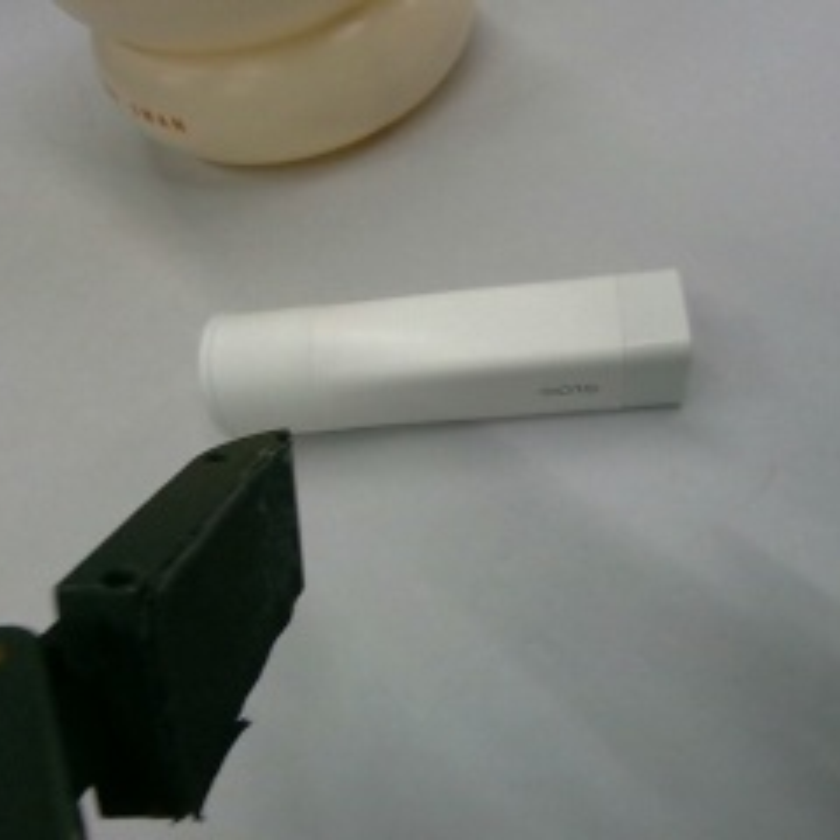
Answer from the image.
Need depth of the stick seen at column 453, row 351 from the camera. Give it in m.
0.134 m.
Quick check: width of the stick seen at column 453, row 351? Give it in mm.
23 mm.
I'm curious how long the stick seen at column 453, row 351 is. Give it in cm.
8.7 cm.
